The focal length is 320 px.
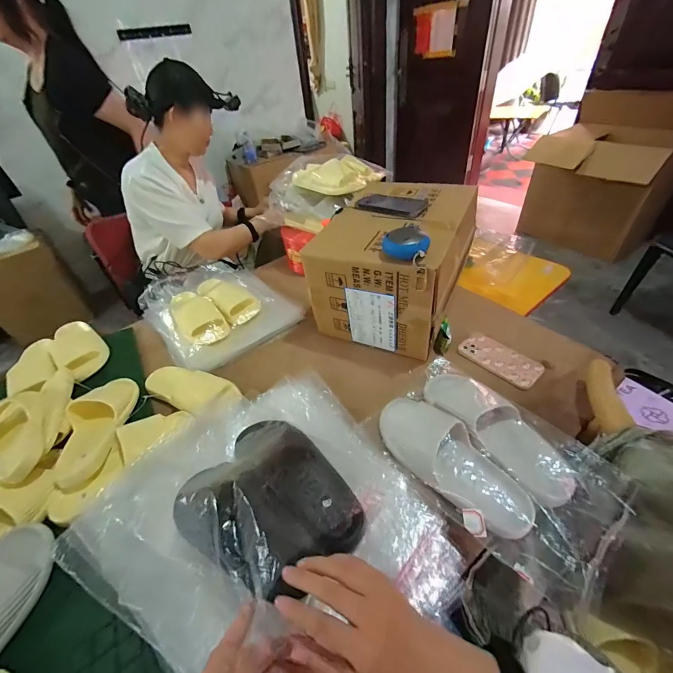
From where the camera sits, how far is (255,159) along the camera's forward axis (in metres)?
2.03

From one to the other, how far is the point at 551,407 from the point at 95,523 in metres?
0.77

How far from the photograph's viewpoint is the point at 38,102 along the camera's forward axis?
3.519ft

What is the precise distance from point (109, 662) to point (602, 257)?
2151 mm

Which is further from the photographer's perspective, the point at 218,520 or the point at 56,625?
the point at 56,625

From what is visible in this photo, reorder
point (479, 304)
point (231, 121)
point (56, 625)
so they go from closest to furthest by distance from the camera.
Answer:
point (56, 625), point (479, 304), point (231, 121)

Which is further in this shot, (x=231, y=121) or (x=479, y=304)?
(x=231, y=121)

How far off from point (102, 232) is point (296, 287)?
0.67 meters

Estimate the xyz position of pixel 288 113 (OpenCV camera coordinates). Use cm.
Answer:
(-33.5, -156.2, 222.5)

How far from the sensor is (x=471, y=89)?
7.135 ft

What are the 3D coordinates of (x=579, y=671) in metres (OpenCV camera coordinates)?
(0.204, 0.281, 0.267)

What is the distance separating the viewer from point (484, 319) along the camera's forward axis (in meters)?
1.00

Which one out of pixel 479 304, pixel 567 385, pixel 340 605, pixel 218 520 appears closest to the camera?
pixel 340 605

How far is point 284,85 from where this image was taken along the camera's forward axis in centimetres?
215.1

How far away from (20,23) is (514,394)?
169.6 cm

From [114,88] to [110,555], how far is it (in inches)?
55.53

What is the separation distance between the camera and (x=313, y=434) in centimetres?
57.1

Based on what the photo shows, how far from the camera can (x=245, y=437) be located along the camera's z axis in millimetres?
561

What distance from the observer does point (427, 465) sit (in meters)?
0.51

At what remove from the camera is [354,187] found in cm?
83.3

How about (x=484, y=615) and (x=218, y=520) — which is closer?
(x=218, y=520)

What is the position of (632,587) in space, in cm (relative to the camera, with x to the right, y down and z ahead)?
(44.5, 37.8, 47.8)

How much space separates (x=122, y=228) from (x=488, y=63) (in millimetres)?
2459
